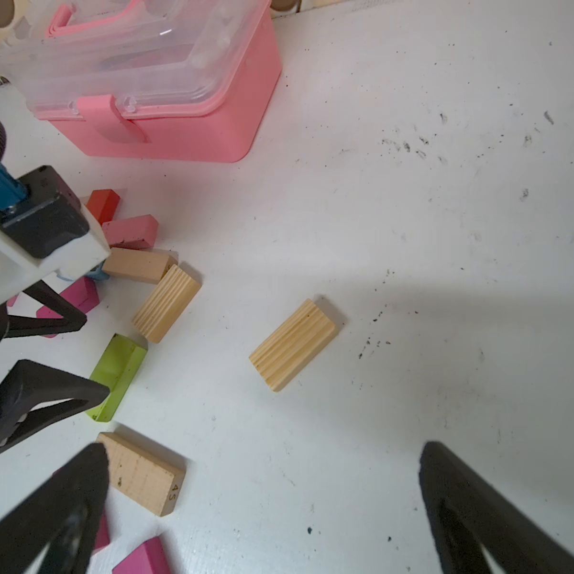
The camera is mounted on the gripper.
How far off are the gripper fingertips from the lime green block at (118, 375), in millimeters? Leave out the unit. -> 206
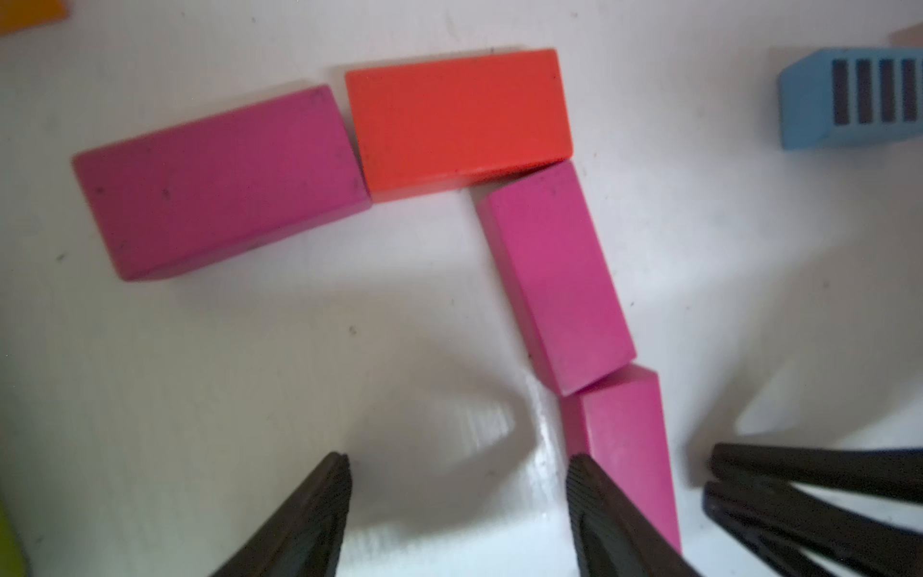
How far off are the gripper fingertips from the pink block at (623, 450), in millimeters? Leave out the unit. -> 50
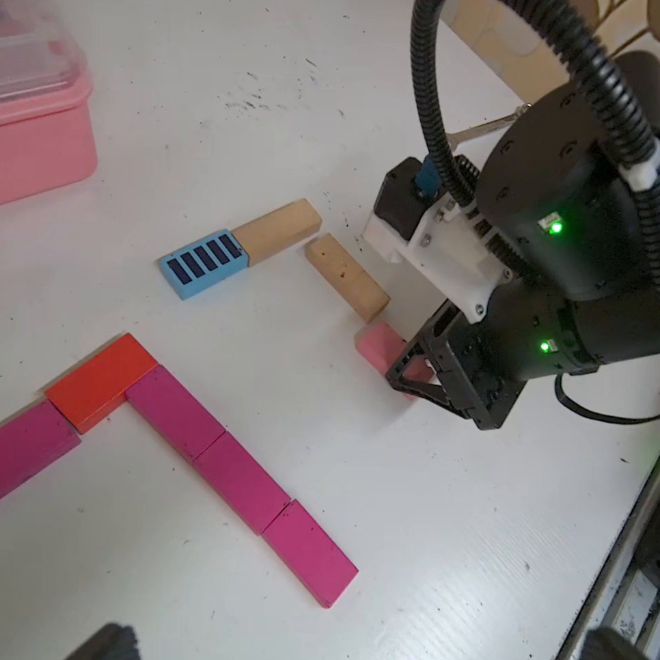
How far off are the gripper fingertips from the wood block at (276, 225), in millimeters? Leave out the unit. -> 335
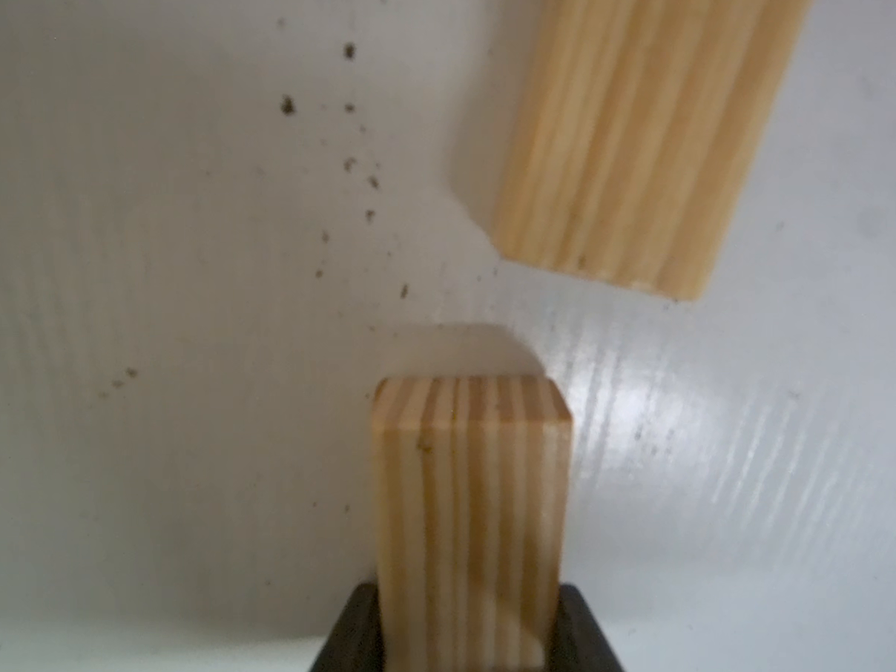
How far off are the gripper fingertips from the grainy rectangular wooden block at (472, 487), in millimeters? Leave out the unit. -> 36
